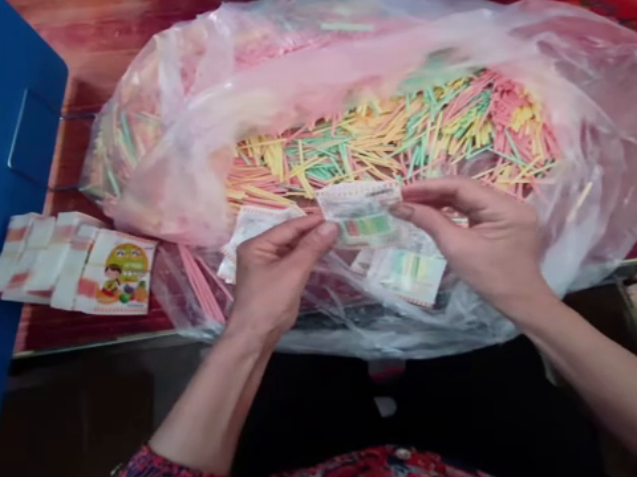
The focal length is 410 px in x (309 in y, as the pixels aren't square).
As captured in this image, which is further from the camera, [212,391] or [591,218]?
[591,218]

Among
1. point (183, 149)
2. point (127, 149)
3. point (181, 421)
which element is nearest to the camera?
point (181, 421)

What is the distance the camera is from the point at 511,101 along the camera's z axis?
1.556ft

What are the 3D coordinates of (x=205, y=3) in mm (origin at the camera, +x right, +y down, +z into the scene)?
(-184, -509, 608)

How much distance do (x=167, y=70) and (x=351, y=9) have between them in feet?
0.813

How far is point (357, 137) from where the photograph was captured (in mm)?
485

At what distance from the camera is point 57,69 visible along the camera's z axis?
523mm

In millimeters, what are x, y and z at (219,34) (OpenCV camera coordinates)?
(-114, -310, 435)

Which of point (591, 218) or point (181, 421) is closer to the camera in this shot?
point (181, 421)

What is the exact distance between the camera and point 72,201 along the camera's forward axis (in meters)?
0.490

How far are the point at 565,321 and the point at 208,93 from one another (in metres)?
0.367

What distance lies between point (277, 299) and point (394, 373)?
354 mm

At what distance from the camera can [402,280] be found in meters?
0.426

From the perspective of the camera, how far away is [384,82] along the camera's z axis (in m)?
0.448

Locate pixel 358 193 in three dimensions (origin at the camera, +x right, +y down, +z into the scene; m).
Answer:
(0.028, -0.043, 0.292)

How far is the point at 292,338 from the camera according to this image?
0.438 meters

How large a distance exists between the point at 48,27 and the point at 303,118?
1.695 ft

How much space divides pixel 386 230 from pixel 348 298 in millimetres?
116

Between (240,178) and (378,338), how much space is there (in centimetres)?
26.2

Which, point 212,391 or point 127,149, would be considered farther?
point 127,149

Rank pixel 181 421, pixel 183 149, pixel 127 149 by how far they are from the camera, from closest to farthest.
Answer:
pixel 181 421
pixel 183 149
pixel 127 149

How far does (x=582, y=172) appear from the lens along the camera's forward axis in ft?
1.477

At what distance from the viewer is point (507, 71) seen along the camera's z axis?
1.476ft
